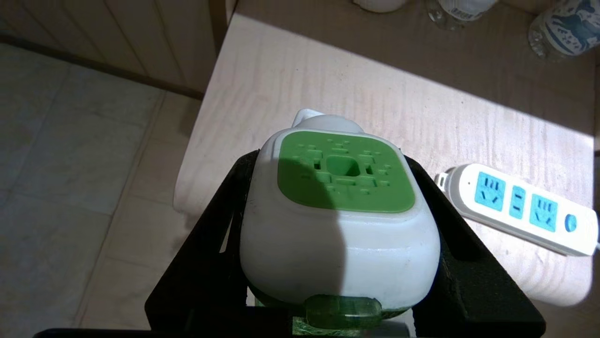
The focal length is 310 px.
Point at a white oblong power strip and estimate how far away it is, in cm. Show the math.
Position in the image: (521, 209)
Edges: (508, 232), (527, 182)
Size in pixels = sqrt((527 - 508)^2 + (232 - 182)^2) = 53 px
Real size: about 5.5 cm
Distance from the camera = focal length * real size / size in pixels = 310 * 5.5 / 53 = 32.2 cm
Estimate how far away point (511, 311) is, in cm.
6.2
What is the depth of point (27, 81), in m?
1.021
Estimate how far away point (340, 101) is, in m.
0.329
